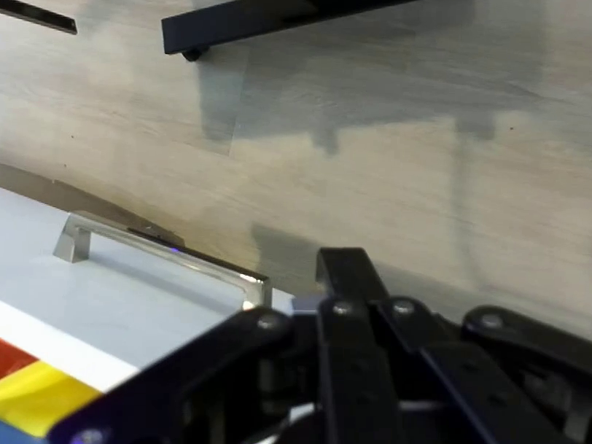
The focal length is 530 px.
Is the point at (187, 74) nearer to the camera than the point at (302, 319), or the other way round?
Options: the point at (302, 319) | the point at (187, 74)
the point at (302, 319)
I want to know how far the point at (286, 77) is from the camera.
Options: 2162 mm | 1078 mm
1078 mm
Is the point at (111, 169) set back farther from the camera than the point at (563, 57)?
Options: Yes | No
Yes
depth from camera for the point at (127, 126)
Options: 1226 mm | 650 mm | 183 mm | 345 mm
1226 mm
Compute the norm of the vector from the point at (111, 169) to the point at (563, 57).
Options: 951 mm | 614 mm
951 mm
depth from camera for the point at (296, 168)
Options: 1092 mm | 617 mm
1092 mm
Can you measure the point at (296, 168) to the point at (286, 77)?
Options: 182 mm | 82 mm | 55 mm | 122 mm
182 mm
